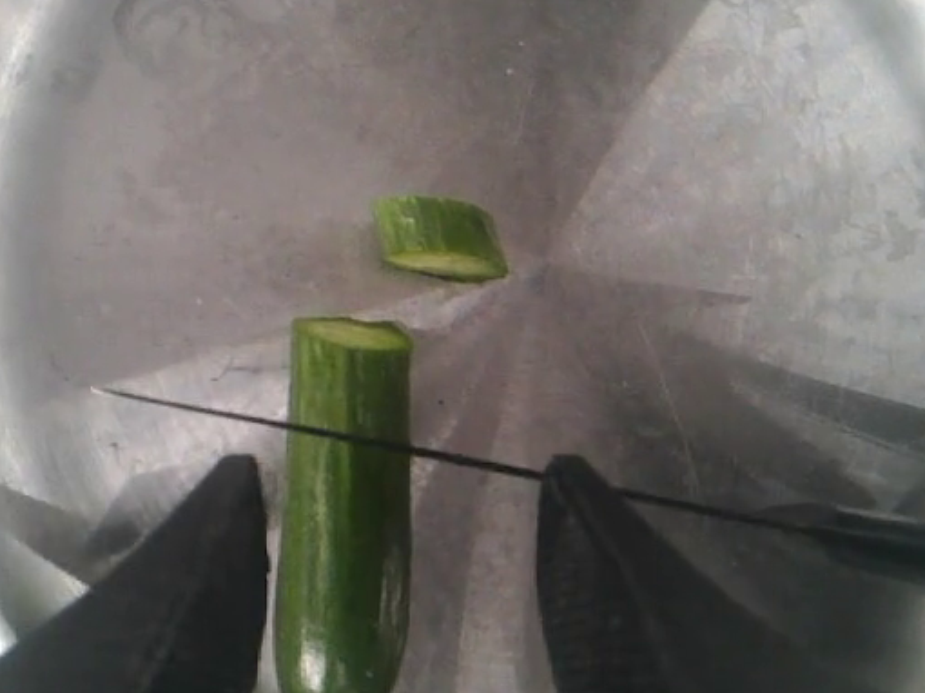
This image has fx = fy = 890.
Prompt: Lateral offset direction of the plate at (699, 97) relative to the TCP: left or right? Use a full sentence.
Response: In this image, the plate at (699, 97) sits on the gripper's right.

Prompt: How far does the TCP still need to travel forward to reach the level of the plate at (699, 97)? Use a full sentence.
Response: Measured along the approach axis, the fingertips are short of the plate at (699, 97) by 11.7 cm.

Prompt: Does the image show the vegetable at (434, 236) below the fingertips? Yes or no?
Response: No.

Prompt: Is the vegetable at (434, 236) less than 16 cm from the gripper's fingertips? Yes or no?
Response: yes

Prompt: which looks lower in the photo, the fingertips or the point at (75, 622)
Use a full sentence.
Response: In the photo, the point at (75, 622) appears lower than the fingertips.

